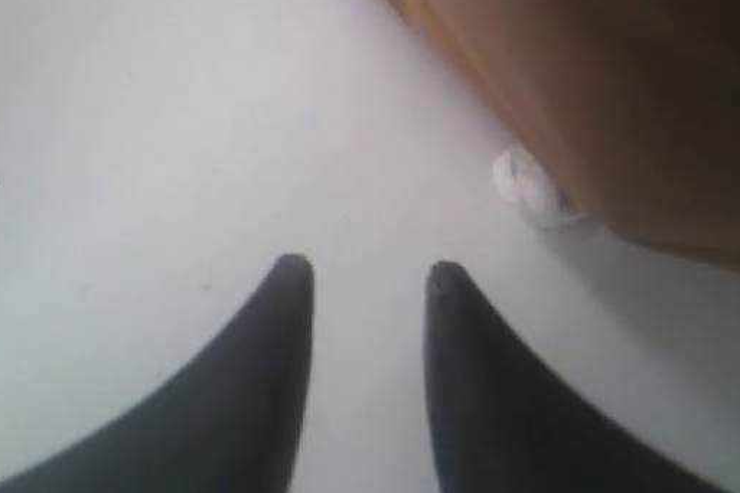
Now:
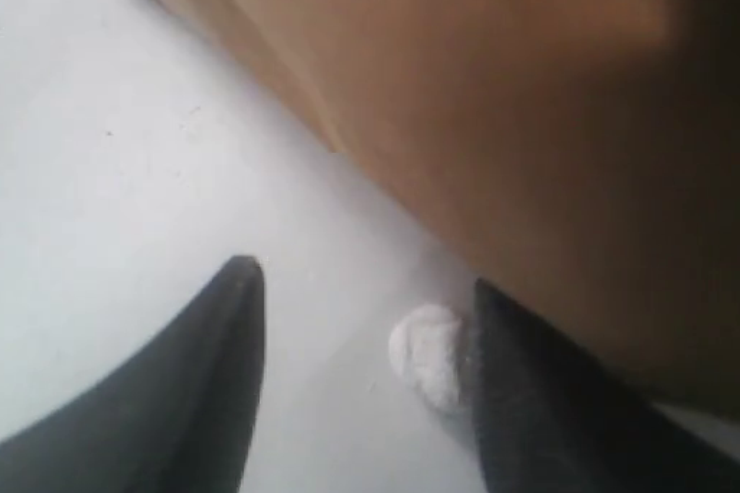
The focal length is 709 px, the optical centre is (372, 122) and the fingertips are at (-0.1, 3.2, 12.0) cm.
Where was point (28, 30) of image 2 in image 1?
out of view
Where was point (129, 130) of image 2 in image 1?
out of view
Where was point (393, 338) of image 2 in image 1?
[495, 166]
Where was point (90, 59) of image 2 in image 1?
out of view
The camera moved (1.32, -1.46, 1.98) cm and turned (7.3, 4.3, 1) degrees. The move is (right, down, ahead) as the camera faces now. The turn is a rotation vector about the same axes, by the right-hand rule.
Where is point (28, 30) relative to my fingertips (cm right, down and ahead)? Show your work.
Same point in image 1: out of view, so can't triangulate
Depth ≈ 17.7 cm
Right of the camera = (x − centre x) × depth / focal length = (28 − 372) × 17.7 / 709 = -8.6 cm
Down from the camera = (y − centre y) × depth / focal length = (30 − 122) × 17.7 / 709 = -2.3 cm
Offset = (right, down, depth) − fingertips = (-8.6, -2.3, 17.7) − (-0.1, 3.2, 12.0) = (-8.5, -5.5, 5.7) cm
Between the fingers? no
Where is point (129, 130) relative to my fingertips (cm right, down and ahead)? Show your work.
Same point in image 1: out of view, so can't triangulate
Depth ≈ 16.7 cm
Right of the camera = (x − centre x) × depth / focal length = (129 − 372) × 16.7 / 709 = -5.7 cm
Down from the camera = (y − centre y) × depth / focal length = (130 − 122) × 16.7 / 709 = 0.2 cm
Offset = (right, down, depth) − fingertips = (-5.7, 0.2, 16.7) − (-0.1, 3.2, 12.0) = (-5.6, -3.0, 4.7) cm
Between the fingers? no
